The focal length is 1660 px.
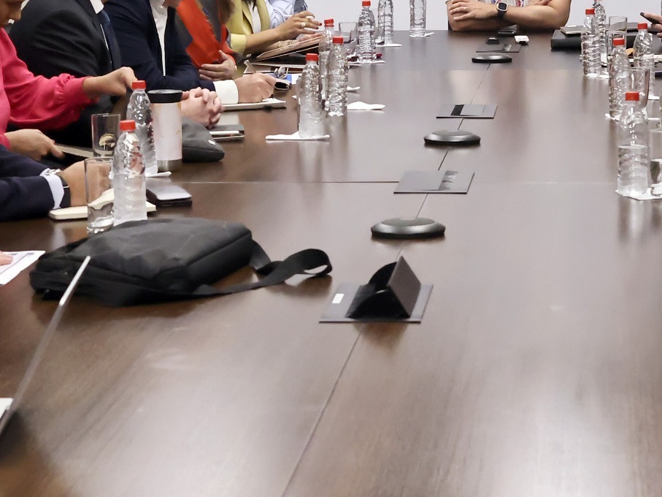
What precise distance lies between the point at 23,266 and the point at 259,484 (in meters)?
1.25

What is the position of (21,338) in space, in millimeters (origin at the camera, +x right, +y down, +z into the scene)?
(-466, 134, 2542)

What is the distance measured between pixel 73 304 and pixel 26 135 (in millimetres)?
2141

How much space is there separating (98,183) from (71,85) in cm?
175

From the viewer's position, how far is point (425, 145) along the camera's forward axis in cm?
437

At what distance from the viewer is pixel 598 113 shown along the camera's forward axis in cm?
495

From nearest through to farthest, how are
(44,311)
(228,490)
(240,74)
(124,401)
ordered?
(228,490), (124,401), (44,311), (240,74)

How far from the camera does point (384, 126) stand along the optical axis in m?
4.74

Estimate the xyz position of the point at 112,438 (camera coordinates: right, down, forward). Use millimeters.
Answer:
(-269, 233, 2082)

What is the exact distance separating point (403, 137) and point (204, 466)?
2638mm

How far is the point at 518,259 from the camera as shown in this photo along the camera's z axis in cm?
301

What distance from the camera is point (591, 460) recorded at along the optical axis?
6.42 ft

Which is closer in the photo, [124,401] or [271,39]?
[124,401]

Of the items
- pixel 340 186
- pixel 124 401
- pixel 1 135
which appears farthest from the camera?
pixel 1 135

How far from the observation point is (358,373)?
2332mm

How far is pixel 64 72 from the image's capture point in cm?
530

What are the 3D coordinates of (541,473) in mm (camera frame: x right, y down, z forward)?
(245, 260, 1925)

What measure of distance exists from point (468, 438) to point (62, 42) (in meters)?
3.47

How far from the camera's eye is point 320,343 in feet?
8.17

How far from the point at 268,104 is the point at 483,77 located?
3.36 ft

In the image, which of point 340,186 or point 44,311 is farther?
point 340,186

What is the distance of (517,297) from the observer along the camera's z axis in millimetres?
2738

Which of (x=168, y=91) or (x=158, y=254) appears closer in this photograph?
(x=158, y=254)
